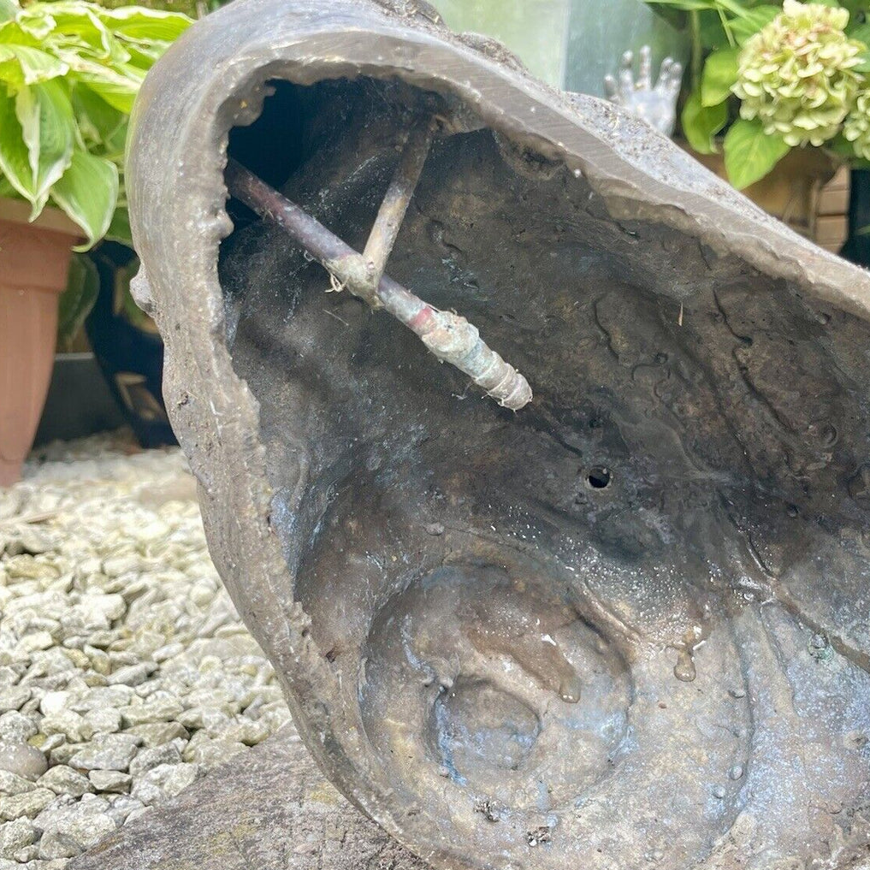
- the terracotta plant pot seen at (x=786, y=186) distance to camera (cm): 163.7
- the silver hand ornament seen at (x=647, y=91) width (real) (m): 0.090
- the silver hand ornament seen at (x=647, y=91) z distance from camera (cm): 148.4
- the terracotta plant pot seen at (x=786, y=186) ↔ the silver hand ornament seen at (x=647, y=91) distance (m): 0.240
